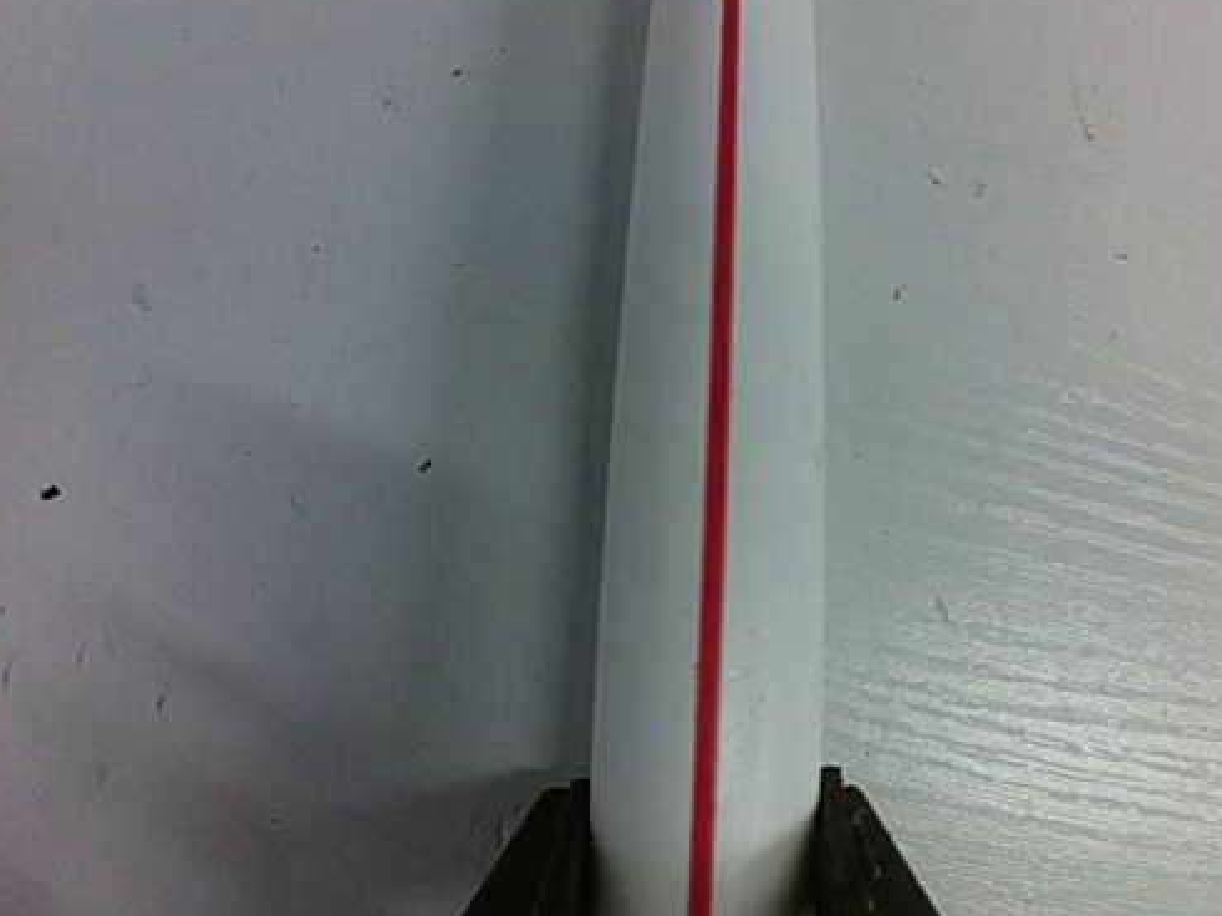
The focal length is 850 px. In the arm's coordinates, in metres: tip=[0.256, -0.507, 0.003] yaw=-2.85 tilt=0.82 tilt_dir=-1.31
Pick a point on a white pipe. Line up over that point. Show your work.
White pipe: at (648, 683)
Spot straight below the gripper: (709, 812)
Gap right in the picture ≈ -0.007 m
Gap up in the picture ≈ 0.017 m
Picture right, in the arm's axes = (cos(yaw), sin(yaw)) = (cos(-2.85), sin(-2.85)) = (-0.958, -0.287)
Picture up, in the arm's axes = (-sin(yaw), cos(yaw)) = (0.287, -0.958)
Move = gap right × picture right + gap up × picture up = -0.007 × (-0.958, -0.287) + 0.017 × (0.287, -0.958) = (0.012, -0.014) m
New position = tip + move = (0.256, -0.507) + (0.012, -0.014) = (0.268, -0.521) m
Length of the move = √(0.012² + (-0.014)²) = 0.018 m
Lined up to begin with (within 0.02 m)? 0.018 < 0.02, so yes
